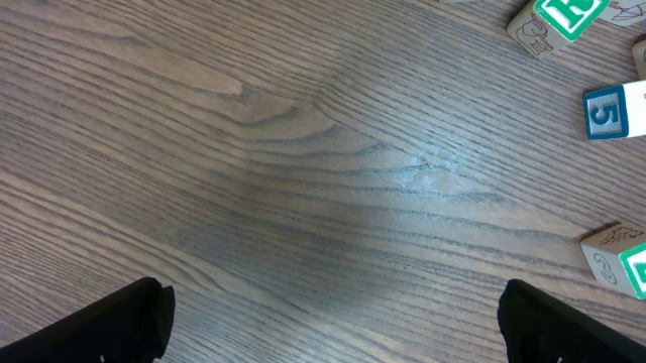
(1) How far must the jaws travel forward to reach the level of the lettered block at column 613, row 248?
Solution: 0.085 m.
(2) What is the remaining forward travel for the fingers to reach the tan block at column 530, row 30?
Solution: 0.141 m.
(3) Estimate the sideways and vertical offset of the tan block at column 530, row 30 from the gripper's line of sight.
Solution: 0.122 m to the right and 0.068 m up.
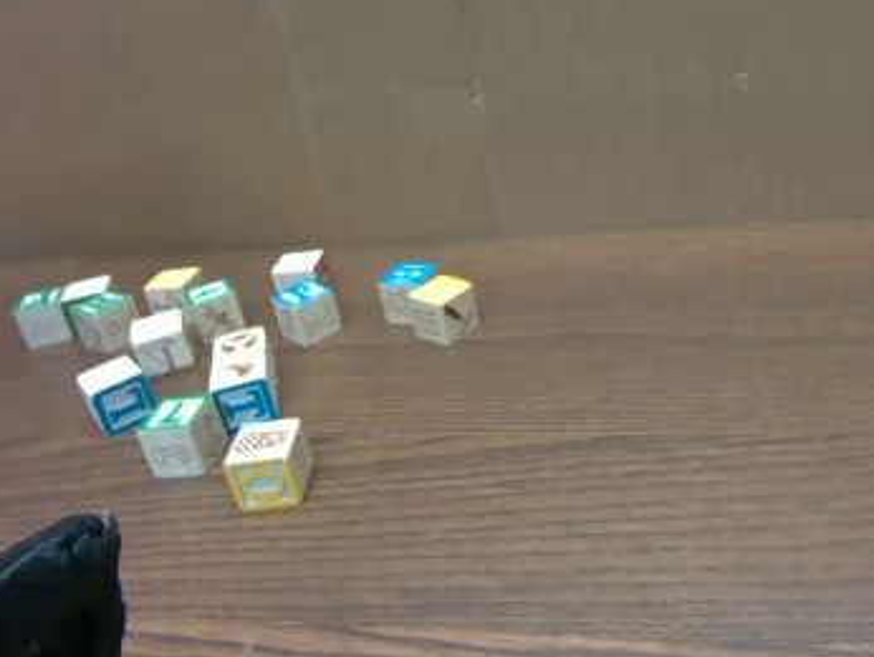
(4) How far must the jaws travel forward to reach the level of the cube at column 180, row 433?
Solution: 0.264 m.
